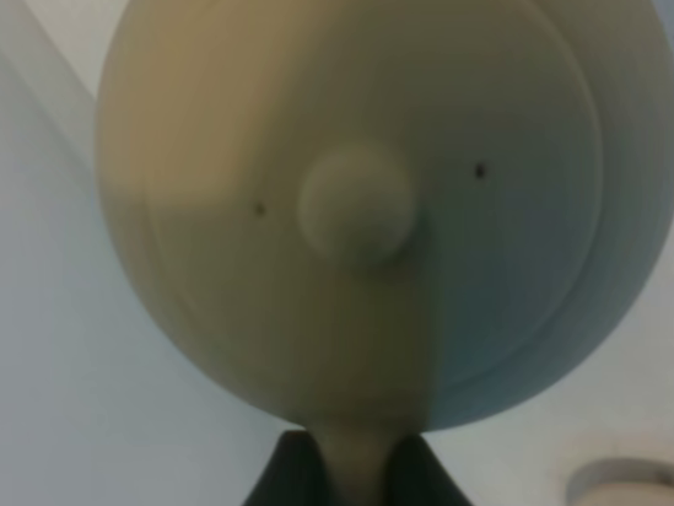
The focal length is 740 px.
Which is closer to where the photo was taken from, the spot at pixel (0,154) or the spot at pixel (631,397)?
spot at pixel (631,397)
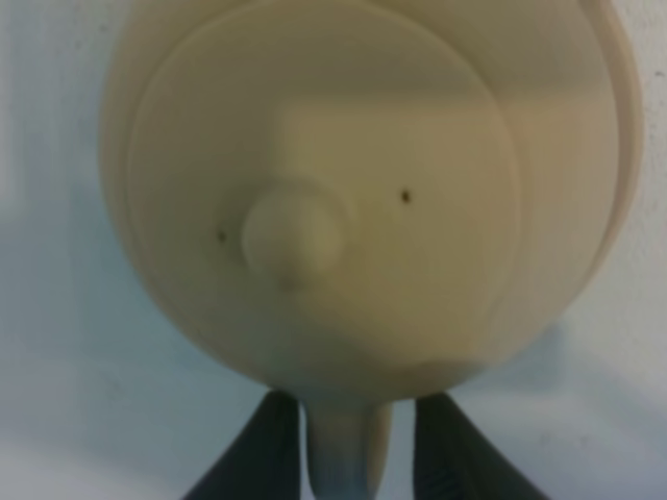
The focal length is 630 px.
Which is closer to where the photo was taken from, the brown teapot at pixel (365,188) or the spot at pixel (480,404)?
brown teapot at pixel (365,188)
